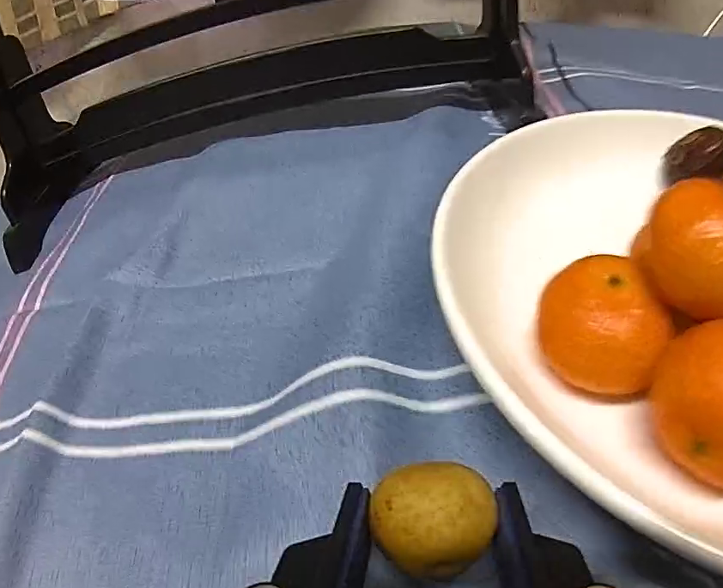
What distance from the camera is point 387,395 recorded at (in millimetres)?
166

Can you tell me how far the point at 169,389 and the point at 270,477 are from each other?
0.063 metres

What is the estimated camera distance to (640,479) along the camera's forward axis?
0.120 m

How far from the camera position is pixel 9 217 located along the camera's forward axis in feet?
0.993

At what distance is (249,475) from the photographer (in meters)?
0.156

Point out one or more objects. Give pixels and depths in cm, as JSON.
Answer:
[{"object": "white plate", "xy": [507, 217], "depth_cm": 20.8}, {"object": "blue striped tablecloth", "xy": [162, 285], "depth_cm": 24.2}, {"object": "small yellow fruit", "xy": [432, 519], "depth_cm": 10.1}]

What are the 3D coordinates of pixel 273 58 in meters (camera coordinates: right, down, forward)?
(-0.059, -0.152, 0.314)

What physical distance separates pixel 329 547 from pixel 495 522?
3.7cm

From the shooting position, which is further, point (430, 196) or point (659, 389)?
point (430, 196)

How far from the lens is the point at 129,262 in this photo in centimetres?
26.2

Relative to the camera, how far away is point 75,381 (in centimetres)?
20.0

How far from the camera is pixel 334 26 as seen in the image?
3.027 feet

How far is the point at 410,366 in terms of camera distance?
6.93 inches

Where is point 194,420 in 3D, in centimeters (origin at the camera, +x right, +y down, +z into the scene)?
(-6.1, 4.3, 17.9)

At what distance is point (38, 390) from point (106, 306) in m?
0.053

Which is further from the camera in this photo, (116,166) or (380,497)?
(116,166)

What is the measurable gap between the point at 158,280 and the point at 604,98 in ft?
1.061

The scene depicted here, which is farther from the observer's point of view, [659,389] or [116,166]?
[116,166]
